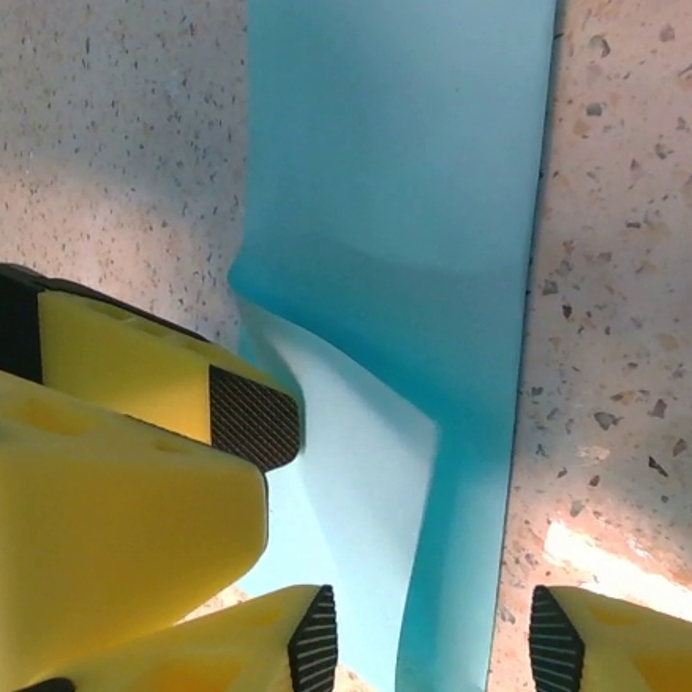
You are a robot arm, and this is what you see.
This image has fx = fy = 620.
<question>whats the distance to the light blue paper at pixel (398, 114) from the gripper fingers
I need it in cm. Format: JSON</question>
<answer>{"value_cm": 10.4}</answer>
